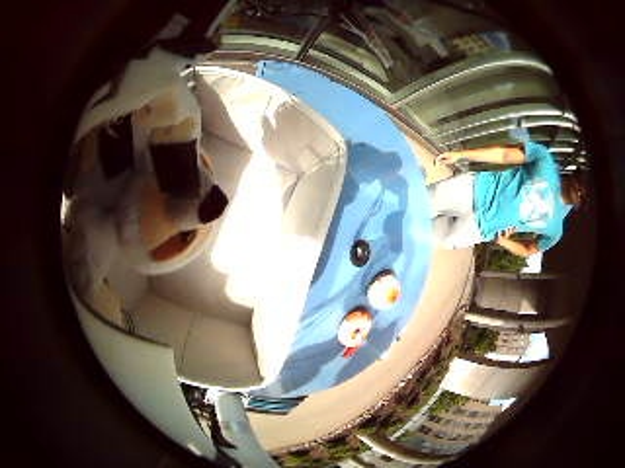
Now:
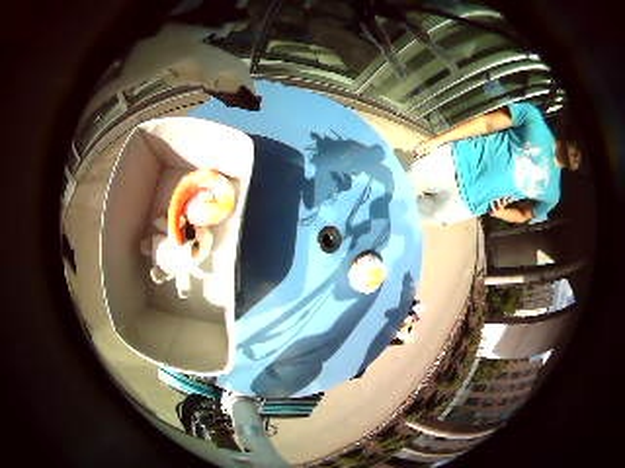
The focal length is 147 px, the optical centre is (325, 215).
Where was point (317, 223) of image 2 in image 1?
[351, 235]
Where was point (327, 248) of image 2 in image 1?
[356, 262]
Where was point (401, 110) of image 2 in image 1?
[428, 134]
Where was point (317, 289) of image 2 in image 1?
[335, 299]
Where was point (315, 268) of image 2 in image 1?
[339, 278]
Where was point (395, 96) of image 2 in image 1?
[426, 119]
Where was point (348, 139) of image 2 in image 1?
[391, 157]
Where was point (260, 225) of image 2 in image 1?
hidden
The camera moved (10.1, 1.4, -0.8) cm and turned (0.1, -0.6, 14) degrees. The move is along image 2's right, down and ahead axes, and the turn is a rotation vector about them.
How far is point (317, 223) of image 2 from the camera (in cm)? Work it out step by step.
Match in image 1: (351, 235)
Lens distortion: small
Without the rotation = (351, 235) rotated by (-0.1, 0.6, -14) degrees = (357, 228)
Disparity in x = 357 - 317 = 40 px
Pixels from centre = 357 - 325 = 32 px
Depth = (focal length * move right - pixels from centre * move ahead) / disparity = (147 * 10.1 - 32 * (-0.8)) / 40 = (1484.7 - (-25.6)) / 40 = 1510.3 / 40 = 37.8 cm
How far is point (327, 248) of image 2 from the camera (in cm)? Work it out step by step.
Match in image 1: (356, 262)
Lens distortion: small
Without the rotation = (356, 262) rotated by (-0.1, 0.6, -14) degrees = (368, 253)
Disparity in x = 368 - 327 = 41 px
Pixels from centre = 368 - 325 = 43 px
Depth = (focal length * move right - pixels from centre * move ahead) / disparity = (147 * 10.1 - 43 * (-0.8)) / 41 = (1484.7 - (-34.4)) / 41 = 1519.1 / 41 = 37.1 cm
